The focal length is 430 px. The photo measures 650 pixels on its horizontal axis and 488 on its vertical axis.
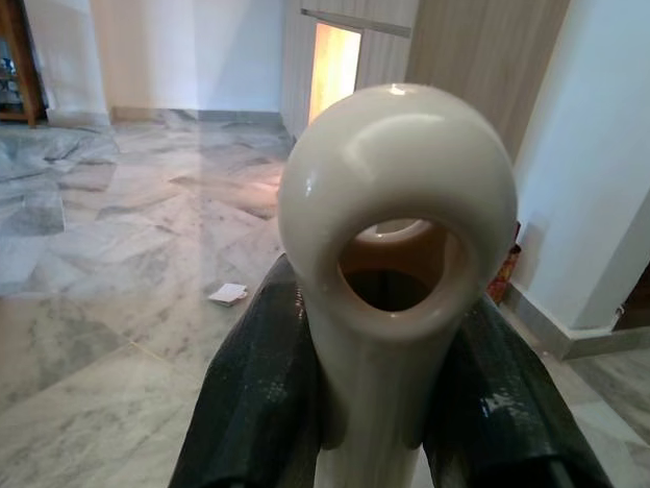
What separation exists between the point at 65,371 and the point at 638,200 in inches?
55.74

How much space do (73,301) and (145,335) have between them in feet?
0.858

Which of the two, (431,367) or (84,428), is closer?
(431,367)

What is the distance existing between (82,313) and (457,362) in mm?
1319

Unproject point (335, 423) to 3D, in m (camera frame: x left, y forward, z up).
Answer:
(-0.002, 0.071, -0.030)

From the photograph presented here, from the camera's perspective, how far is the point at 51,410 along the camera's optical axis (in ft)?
3.050

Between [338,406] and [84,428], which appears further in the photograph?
[84,428]

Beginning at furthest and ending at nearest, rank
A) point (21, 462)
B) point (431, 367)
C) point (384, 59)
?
point (384, 59), point (21, 462), point (431, 367)

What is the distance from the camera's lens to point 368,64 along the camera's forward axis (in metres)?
1.387

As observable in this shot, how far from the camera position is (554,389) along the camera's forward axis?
65mm

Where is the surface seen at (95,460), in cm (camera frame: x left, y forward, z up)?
(46.4, 86.1, -43.7)

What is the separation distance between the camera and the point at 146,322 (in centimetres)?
117.0

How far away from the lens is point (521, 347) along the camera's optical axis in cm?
6.9

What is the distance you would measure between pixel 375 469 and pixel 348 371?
1.16 inches

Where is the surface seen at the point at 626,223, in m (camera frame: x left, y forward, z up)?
(-0.736, 1.015, 0.050)

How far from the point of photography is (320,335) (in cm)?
6.1

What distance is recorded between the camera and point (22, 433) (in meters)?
0.889

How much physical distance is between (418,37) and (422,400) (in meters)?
1.199

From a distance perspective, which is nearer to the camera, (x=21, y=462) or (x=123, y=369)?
(x=21, y=462)

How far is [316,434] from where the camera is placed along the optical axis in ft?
0.226

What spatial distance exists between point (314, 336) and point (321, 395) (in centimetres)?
1.2

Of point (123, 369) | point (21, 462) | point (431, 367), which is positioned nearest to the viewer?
point (431, 367)

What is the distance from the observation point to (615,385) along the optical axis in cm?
114.6
